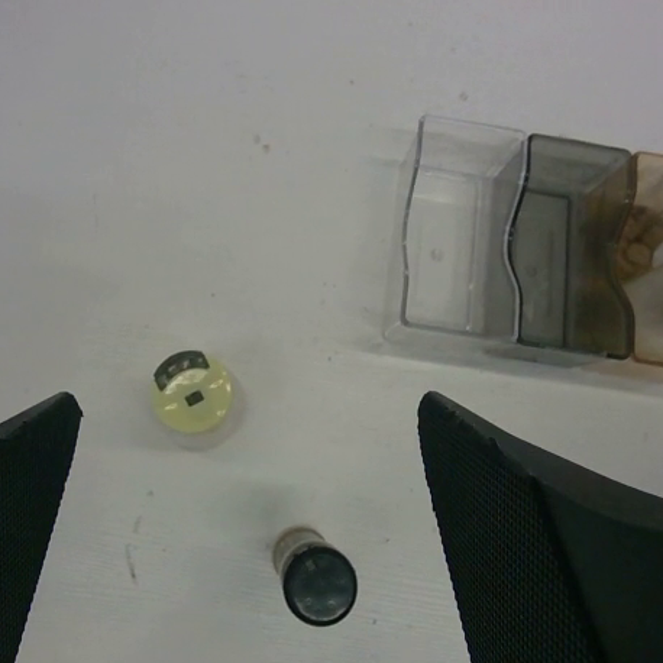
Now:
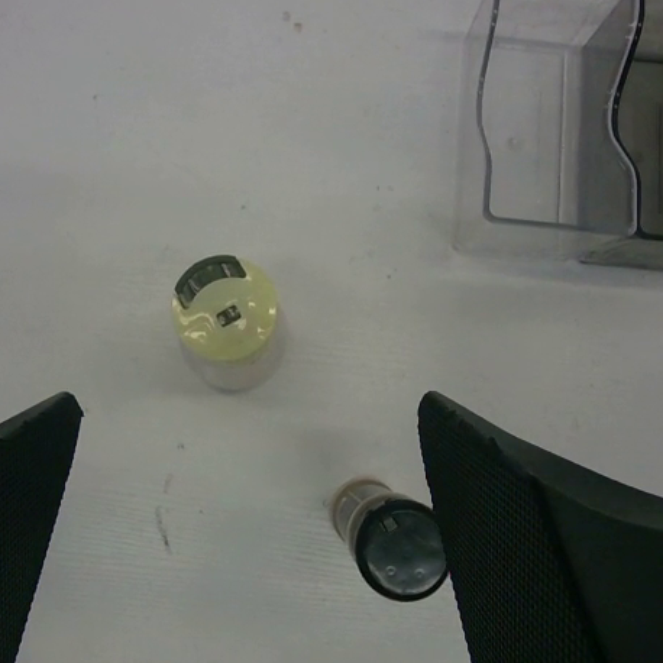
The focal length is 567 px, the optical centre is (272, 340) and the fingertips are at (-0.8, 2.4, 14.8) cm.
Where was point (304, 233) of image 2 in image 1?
[262, 318]
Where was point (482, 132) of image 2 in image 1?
[405, 247]
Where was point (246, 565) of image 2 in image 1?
[199, 596]
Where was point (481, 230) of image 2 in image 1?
[403, 327]
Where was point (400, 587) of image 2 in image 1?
[315, 614]
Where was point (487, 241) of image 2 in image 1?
[409, 334]
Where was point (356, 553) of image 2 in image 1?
[284, 588]
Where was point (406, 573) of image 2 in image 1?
[320, 604]
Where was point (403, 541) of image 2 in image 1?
[319, 579]
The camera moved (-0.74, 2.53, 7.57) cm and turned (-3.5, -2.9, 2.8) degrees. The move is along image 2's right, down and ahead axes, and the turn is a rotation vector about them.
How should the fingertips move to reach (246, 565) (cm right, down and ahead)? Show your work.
Match in image 1: (199, 596)
Lens distortion: small
Corrected for the turn = (199, 596) rotated by (3.5, 2.9, -2.8) degrees = (241, 557)
Parallax in y = 557 - 565 = -8 px, too small to triangulate
Estimated depth ≈ 32.9 cm
Right of the camera = (x - centre x) * depth / focal length = (246 - 272) * 32.9 / 567 = -1.5 cm
Down from the camera = (y - centre y) * depth / focal length = (565 - 340) * 32.9 / 567 = 13.1 cm
Offset = (right, down, depth) - fingertips = (-1.5, 13.1, 32.9) - (-0.8, 2.4, 14.8) = (-0.7, 10.7, 18.1) cm
Between the fingers? no
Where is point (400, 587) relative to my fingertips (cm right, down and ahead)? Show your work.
Match in image 1: (315, 614)
Lens distortion: small
Corrected for the turn = (315, 614) rotated by (3.5, 2.9, -2.8) degrees = (355, 571)
Parallax in x = 355 - 400 = -45 px
Pixels from centre = 355 - 272 = 83 px
Depth = (focal length * move right - pixels from centre * move ahead) / parallax = (567 * (-0.74) - 83 * 7.57) / (-45) = (-419.58 - 628.31) / (-45) = -1047.89 / (-45) = 23.3 cm
Right of the camera = (x - centre x) * depth / focal length = (400 - 272) * 23.3 / 567 = 5.3 cm
Down from the camera = (y - centre y) * depth / focal length = (587 - 340) * 23.3 / 567 = 10.2 cm
Offset = (right, down, depth) - fingertips = (5.3, 10.2, 23.3) - (-0.8, 2.4, 14.8) = (6.1, 7.8, 8.5) cm
Between the fingers? no
